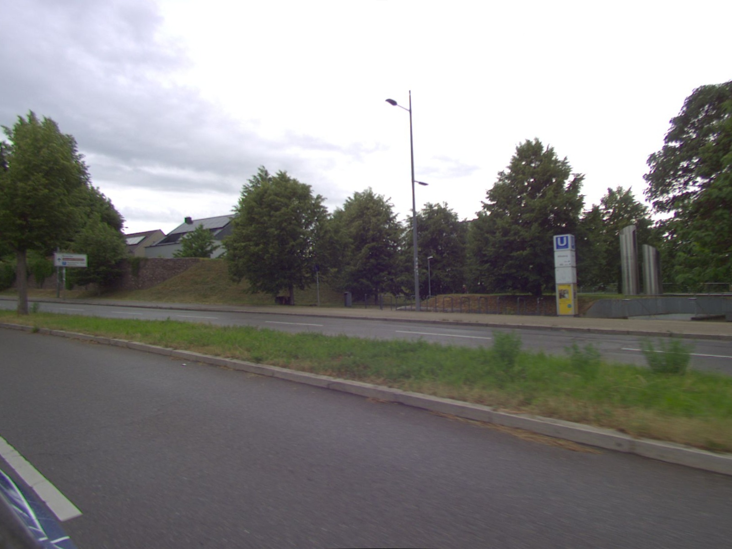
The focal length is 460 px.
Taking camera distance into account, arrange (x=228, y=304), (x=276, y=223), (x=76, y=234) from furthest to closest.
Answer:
(x=228, y=304), (x=276, y=223), (x=76, y=234)

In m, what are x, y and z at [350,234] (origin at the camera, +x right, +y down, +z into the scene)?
(-1.17, -3.01, 34.81)

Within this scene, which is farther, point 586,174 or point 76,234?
point 586,174

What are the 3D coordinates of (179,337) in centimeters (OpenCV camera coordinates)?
(-440, 145, 1099)

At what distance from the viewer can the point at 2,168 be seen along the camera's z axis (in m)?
18.1

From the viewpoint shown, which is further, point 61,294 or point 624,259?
point 61,294

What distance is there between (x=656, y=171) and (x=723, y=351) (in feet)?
80.1

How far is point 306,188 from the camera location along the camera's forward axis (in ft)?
101

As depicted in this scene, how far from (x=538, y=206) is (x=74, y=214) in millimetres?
20081

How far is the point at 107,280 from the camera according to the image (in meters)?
42.1

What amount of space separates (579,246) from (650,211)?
1313cm

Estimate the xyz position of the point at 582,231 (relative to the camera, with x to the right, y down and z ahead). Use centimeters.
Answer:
(1064, -206, 2197)

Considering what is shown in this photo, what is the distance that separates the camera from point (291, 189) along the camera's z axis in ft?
94.2

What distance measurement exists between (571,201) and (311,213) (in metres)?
15.3

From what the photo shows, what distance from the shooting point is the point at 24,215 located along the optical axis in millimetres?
17668

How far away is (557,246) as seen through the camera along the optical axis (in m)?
21.0

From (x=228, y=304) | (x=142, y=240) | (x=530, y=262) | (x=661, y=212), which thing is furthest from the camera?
(x=142, y=240)

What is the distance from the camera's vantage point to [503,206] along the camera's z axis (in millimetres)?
23850

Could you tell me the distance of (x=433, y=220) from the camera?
40.6 m

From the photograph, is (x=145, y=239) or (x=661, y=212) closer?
(x=661, y=212)

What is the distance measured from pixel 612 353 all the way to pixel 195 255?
1696 inches

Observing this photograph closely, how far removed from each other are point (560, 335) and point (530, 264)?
35.8 ft

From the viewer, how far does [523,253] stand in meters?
21.9
